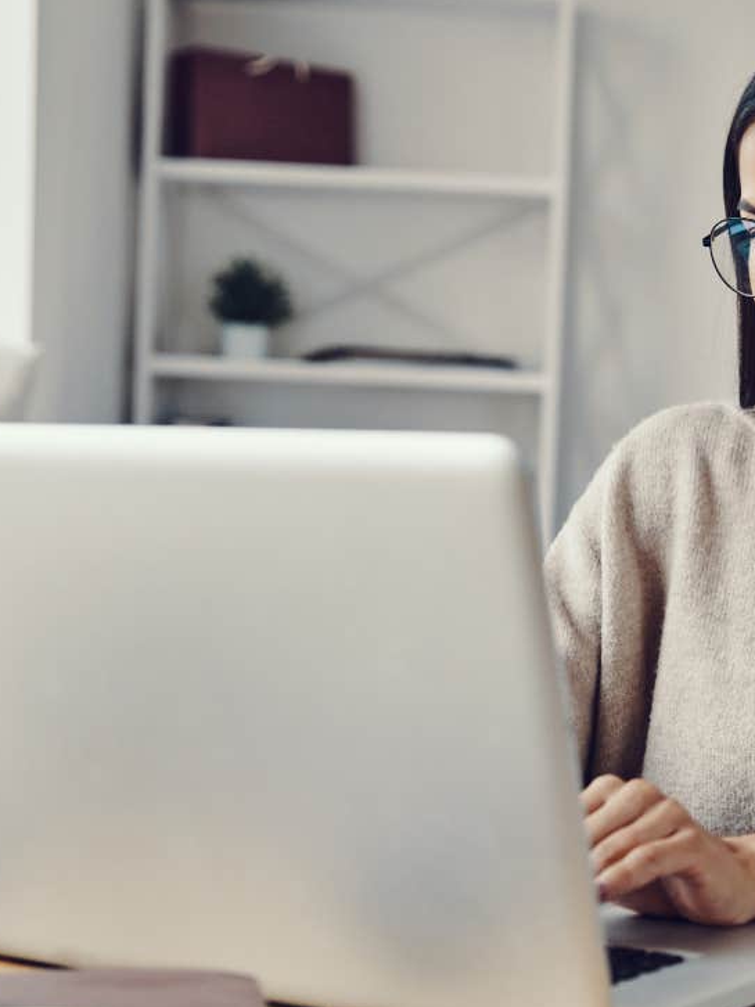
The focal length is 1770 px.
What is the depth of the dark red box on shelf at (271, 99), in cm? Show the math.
Edges: (164, 100), (357, 112)
Real size ≈ 38.9 cm
Size in pixels = √((357 − 164)² + (112 − 100)²) = 193 px
Depth = focal length × real size ÷ size in pixels = 1770 × 38.9 ÷ 193 = 356.8 cm
